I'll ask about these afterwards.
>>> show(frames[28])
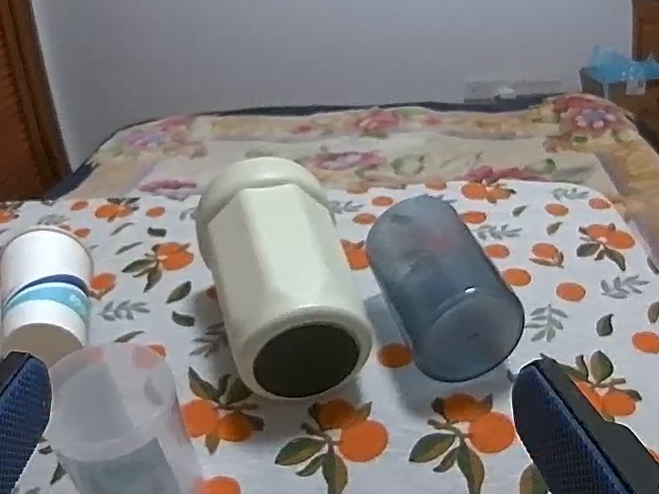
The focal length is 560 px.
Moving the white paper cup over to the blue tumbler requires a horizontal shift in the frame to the right.
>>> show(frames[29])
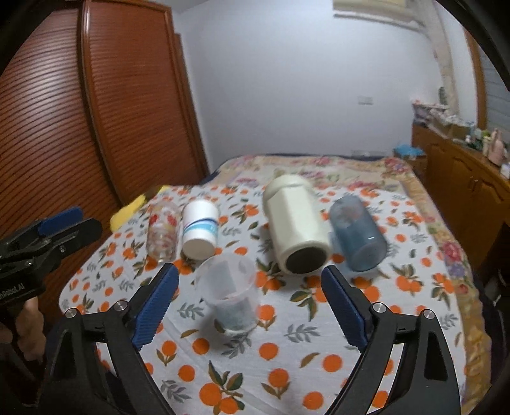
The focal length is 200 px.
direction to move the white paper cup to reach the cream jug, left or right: right
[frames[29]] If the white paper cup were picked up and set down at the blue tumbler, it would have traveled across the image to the right.
